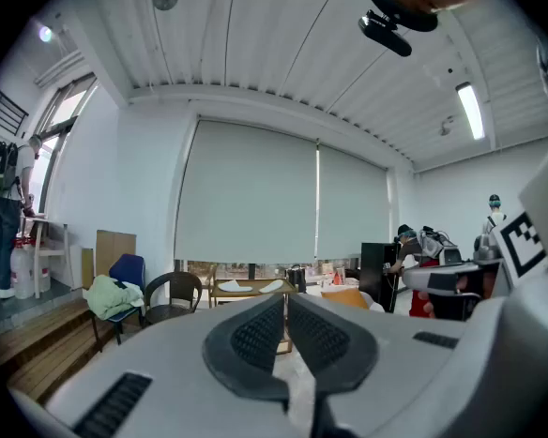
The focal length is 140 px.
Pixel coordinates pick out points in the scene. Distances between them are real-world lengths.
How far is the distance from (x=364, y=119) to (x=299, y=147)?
1226 millimetres

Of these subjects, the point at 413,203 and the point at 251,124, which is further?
the point at 413,203

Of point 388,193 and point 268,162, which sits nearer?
point 268,162

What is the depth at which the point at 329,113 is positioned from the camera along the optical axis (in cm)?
182.7

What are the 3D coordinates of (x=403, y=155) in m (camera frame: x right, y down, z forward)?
(2.893, -1.495, 2.352)

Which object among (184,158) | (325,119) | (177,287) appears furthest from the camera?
(325,119)

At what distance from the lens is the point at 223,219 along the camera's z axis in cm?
161.0

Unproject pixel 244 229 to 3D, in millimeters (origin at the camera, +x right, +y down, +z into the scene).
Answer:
(-349, 121, 1657)

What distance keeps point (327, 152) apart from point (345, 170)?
432mm

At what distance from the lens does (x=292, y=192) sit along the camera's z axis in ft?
6.099

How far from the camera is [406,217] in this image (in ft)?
7.585

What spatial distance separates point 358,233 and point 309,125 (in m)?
1.885

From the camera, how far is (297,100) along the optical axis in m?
1.693

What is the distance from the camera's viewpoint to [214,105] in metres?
1.538

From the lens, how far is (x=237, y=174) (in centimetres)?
170.1

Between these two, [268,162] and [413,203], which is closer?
[268,162]

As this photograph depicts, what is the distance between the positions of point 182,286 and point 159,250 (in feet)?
1.408

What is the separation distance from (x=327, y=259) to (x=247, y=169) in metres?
1.646

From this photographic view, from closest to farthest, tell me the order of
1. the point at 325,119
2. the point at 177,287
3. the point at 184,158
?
the point at 177,287 < the point at 184,158 < the point at 325,119

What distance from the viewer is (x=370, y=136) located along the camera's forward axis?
2053 millimetres

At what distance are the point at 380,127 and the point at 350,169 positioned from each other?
95.9 cm

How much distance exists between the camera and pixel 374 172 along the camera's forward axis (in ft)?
7.896

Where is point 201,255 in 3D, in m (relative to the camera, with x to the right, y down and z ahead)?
(-0.832, 0.411, 1.504)
